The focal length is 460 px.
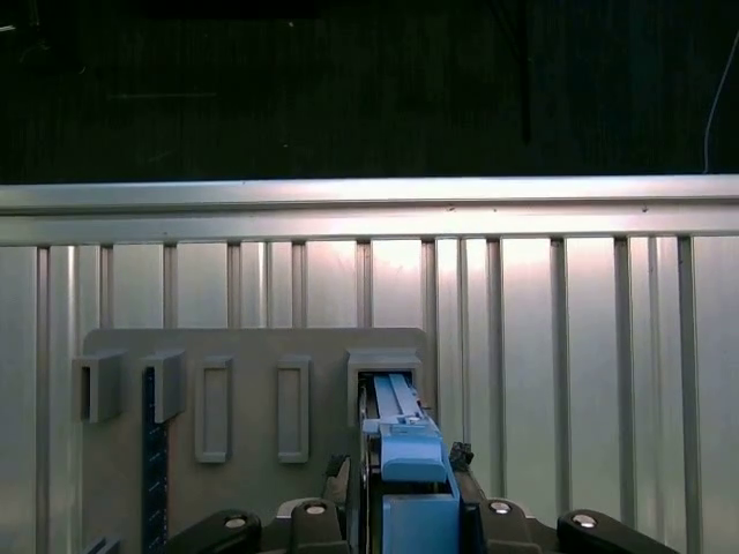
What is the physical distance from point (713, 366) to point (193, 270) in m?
0.326

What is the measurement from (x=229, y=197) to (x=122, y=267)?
7.8 centimetres

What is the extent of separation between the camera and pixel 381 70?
108.4cm

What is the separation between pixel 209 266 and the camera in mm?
279

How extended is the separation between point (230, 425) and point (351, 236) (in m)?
0.133

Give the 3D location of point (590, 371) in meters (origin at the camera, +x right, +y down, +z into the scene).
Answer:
(0.137, 0.054, 0.281)

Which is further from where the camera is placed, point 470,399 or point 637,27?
point 637,27

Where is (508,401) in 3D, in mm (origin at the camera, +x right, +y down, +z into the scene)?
(86, 72, 280)

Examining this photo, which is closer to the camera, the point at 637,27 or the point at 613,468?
the point at 613,468

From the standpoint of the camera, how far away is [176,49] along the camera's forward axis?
1081mm

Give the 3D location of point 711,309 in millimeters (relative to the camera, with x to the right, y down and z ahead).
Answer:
(214, 17, 282)

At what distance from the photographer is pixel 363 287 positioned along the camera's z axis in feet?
0.919

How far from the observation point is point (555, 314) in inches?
11.08

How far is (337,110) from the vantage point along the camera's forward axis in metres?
1.080

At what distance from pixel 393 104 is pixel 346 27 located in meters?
0.219

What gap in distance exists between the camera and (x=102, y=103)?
1.079m

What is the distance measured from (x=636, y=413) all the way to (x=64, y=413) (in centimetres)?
35.1

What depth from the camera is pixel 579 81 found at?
1.090 metres

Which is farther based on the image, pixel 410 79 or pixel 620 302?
pixel 410 79

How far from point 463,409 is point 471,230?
0.110 metres

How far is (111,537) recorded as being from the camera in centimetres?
26.7
